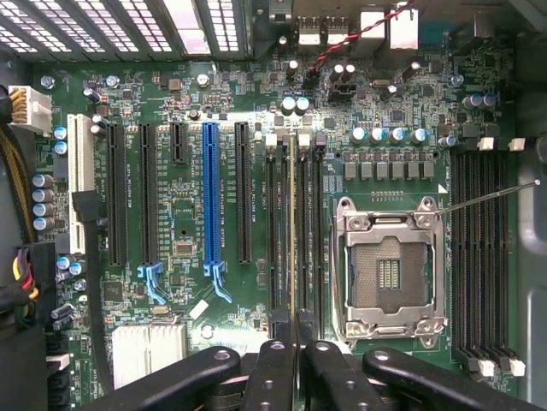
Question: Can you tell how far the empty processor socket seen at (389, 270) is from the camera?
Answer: The empty processor socket seen at (389, 270) sits about 225 mm away.

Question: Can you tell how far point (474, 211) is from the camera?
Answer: Point (474, 211) sits about 226 mm away.

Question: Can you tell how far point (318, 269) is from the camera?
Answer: Point (318, 269) sits about 224 mm away.

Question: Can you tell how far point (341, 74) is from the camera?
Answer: Point (341, 74) sits about 216 mm away.

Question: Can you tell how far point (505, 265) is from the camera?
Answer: Point (505, 265) sits about 227 mm away.

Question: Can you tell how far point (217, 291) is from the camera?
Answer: Point (217, 291) sits about 208 mm away.

